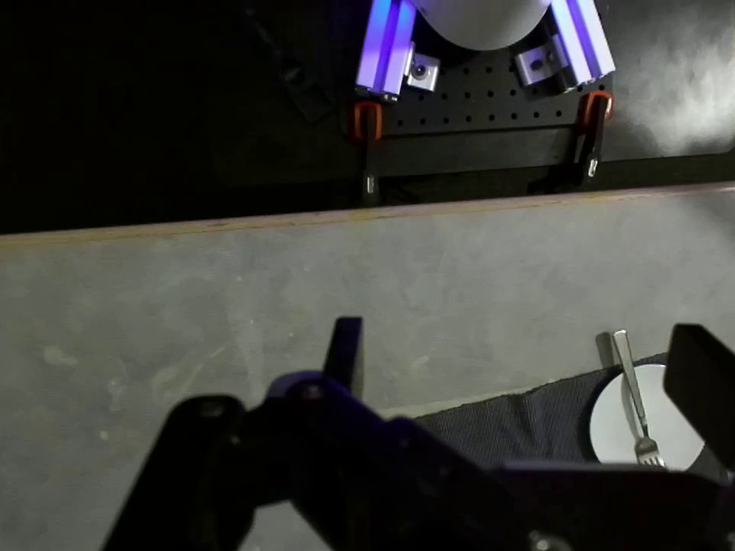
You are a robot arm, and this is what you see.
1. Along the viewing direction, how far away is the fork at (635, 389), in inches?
24.3 in
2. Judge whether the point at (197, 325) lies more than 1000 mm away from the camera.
no
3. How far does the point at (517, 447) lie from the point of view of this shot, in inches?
24.9 in
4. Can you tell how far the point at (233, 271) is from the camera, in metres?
0.630 m
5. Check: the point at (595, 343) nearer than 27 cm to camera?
no
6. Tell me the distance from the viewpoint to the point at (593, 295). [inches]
24.7 in
